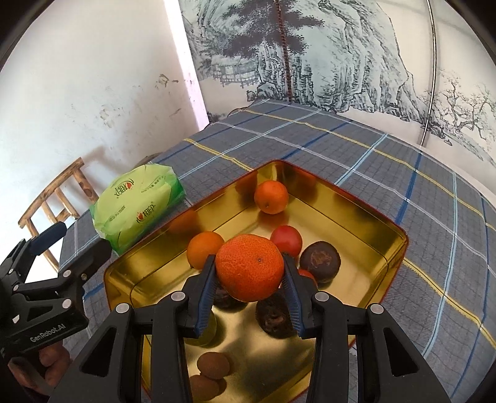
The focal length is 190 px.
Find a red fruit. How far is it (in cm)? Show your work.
Pixel: (286, 240)
Endpoints: (273, 231), (302, 248)
Size in pixels = √((302 - 273)² + (248 - 231)²) = 34 px
Actual size ≈ 3.1 cm
Depth = focal length · actual size / size in pixels = 190 · 3.1 / 34 = 17.3 cm
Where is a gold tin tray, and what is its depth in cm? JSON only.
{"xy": [400, 235], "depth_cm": 13.0}
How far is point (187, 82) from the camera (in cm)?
81.9
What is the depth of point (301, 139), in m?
0.36
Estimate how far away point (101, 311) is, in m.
0.16
